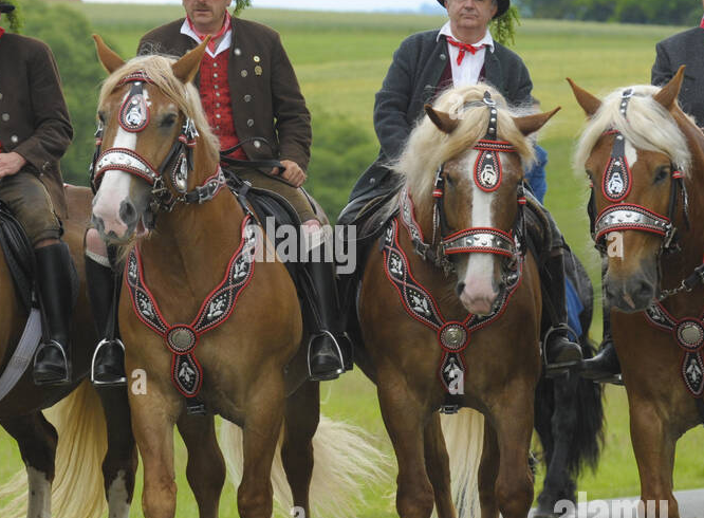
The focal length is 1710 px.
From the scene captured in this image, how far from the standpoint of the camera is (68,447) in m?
10.9

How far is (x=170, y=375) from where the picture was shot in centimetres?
852

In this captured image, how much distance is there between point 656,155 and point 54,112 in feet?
12.3

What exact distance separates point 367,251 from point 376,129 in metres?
0.78

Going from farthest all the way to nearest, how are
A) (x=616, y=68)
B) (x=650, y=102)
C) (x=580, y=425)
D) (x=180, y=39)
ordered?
(x=616, y=68), (x=580, y=425), (x=180, y=39), (x=650, y=102)

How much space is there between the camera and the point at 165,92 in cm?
825

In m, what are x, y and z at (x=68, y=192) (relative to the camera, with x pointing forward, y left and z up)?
(10.66, 1.77, 0.41)

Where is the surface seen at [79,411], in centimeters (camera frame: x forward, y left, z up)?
(1086, 174, -98)

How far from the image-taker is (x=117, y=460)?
10103 millimetres

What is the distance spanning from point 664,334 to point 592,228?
0.78 meters

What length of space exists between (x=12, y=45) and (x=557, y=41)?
6350 centimetres

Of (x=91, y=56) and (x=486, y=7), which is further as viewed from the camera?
(x=91, y=56)

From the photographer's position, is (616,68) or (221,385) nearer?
(221,385)

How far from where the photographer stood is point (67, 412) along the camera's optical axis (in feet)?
35.7

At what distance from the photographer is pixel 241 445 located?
1094 cm

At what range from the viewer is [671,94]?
8092mm

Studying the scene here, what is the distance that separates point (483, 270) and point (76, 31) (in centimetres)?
6173

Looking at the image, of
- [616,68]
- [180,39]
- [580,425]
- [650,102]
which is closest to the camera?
[650,102]

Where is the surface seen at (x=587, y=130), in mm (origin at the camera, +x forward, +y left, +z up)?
(8084, -1103, 602)

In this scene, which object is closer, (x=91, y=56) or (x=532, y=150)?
(x=532, y=150)

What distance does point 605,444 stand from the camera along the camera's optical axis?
1381 cm

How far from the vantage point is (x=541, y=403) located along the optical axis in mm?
12404

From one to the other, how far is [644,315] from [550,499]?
5884mm
